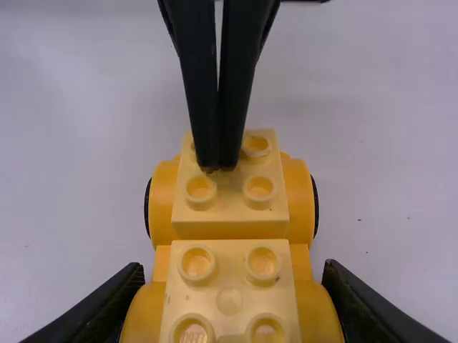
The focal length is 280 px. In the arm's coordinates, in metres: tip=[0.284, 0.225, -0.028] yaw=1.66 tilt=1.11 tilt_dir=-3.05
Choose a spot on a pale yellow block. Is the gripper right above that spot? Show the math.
Pale yellow block: pixel (240, 204)
Where the gripper would land: (231, 277)
Gap right in the picture ≈ 0.003 m
Gap up in the picture ≈ 0.013 m
Picture right, in the arm's axes = (cos(yaw), sin(yaw)) = (cos(1.66), sin(1.66)) = (-0.089, 0.996)
Picture up, in the arm's axes = (-sin(yaw), cos(yaw)) = (-0.996, -0.089)
Move = gap right × picture right + gap up × picture up = 0.003 × (-0.089, 0.996) + 0.013 × (-0.996, -0.089) = (-0.013, 0.002) m
Goal = tip + move = (0.284, 0.225) + (-0.013, 0.002) = (0.271, 0.227) m
Distance to move = √((-0.013)² + 0.002²) = 0.013 m
Lined up (within 0.02 m)? 0.013 < 0.02, so yes
